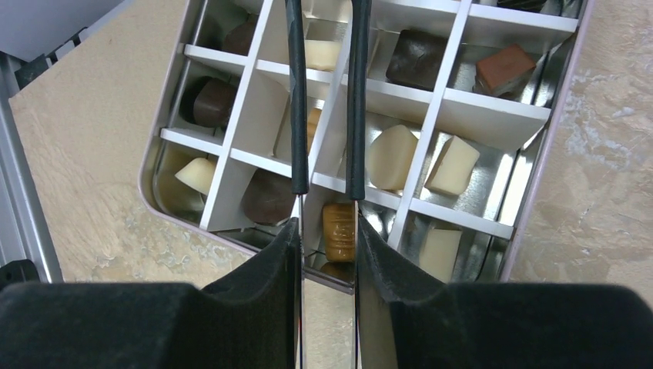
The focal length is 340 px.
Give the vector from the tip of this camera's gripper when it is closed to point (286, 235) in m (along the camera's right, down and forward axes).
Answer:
(-0.015, 0.001, -0.033)

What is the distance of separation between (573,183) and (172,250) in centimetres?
24.8

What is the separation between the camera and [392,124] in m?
0.182

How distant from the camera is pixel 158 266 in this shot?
23.7cm

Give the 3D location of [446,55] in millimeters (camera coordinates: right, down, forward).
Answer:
(47, -56, 139)

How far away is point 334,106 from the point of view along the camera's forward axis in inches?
6.13

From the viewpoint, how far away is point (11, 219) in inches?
10.86

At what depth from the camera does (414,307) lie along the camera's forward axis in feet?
0.142

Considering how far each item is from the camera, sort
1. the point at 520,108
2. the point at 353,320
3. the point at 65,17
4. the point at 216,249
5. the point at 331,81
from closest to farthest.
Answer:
the point at 520,108 < the point at 331,81 < the point at 353,320 < the point at 216,249 < the point at 65,17

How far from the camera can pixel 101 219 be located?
0.830ft

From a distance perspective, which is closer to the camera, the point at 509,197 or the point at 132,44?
the point at 509,197

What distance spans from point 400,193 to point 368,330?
0.278 ft

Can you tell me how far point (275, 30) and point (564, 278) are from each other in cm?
19.4

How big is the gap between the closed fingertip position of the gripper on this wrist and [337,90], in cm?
6.2

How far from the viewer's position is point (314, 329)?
0.666 feet

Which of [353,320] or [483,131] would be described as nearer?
[483,131]

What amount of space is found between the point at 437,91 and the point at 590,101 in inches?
3.66

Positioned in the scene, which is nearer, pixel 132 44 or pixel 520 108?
pixel 520 108

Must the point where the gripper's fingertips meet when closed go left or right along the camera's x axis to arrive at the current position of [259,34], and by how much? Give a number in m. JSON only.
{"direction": "left", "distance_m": 0.034}

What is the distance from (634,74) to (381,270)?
0.177 m

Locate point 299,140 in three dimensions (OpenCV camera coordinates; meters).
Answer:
(-0.012, -0.018, 0.124)

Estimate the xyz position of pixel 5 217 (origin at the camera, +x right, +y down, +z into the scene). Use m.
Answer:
(-0.275, 0.023, 0.278)

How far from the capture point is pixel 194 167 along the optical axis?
0.626 ft

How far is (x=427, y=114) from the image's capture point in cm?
14.0

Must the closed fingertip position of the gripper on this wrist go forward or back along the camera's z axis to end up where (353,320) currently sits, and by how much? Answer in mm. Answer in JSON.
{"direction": "forward", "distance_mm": 47}

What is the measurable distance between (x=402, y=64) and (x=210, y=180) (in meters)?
0.122

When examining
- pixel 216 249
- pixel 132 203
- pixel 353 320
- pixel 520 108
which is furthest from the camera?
pixel 132 203
